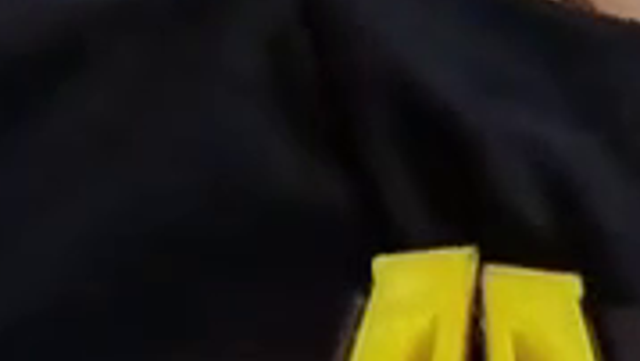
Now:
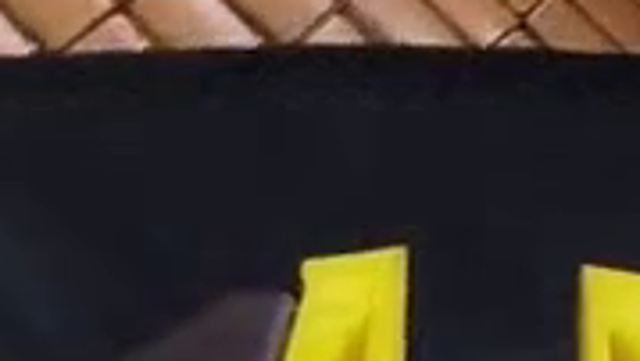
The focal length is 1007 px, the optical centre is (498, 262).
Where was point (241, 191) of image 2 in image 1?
out of view
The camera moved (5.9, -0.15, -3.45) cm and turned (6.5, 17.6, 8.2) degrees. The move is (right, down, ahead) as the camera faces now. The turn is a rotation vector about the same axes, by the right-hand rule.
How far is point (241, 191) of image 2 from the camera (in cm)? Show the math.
Match in image 1: out of view, so can't triangulate
Depth by eye ≈ 23.1 cm
